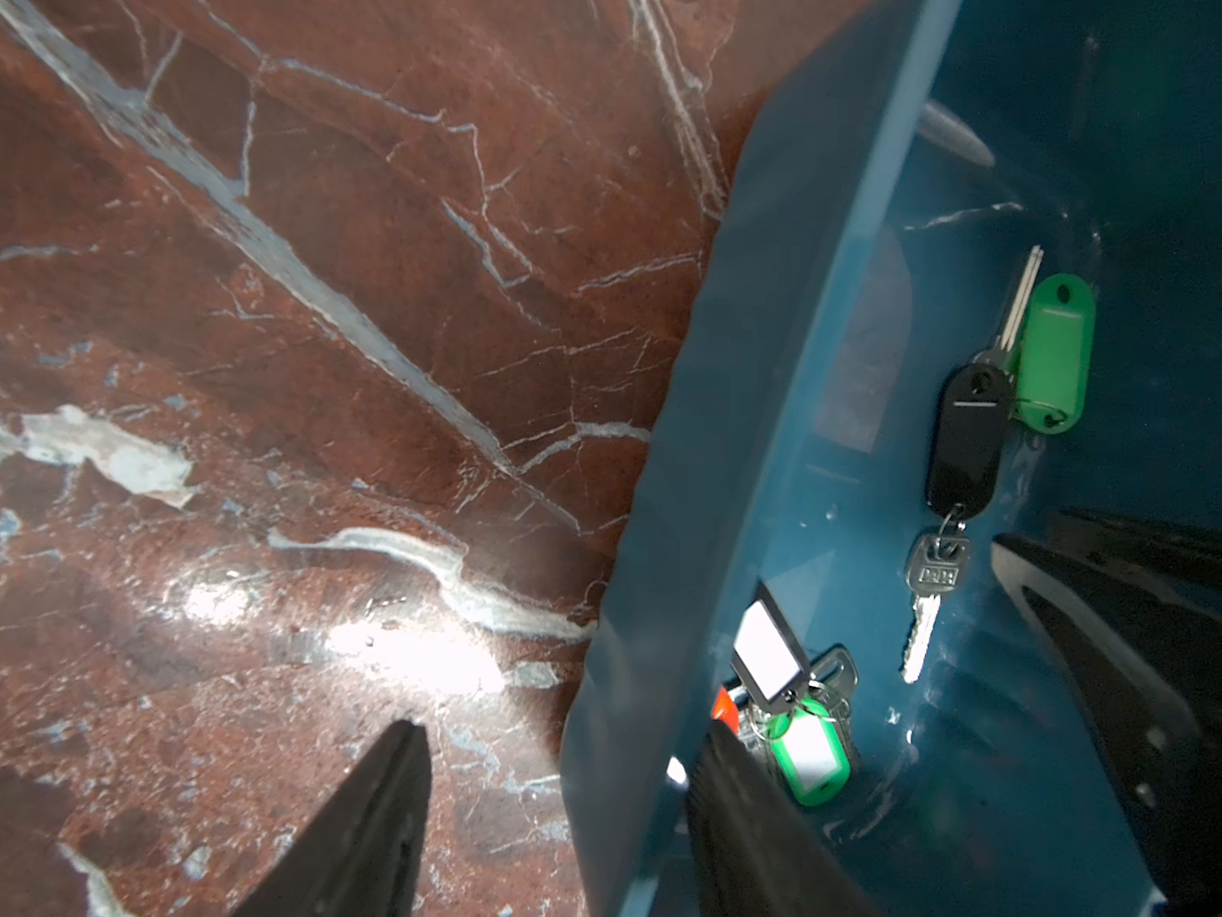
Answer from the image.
Prompt: Laying a cloth over one half of the frame, left or right, which half leaves the green-tagged key at <1055, 351> uncovered?
Response: Left.

Prompt: Panning which way, left or right, would be a mistake if you want the green-tagged key at <1055, 351> centred in the shot?
Response: Left.

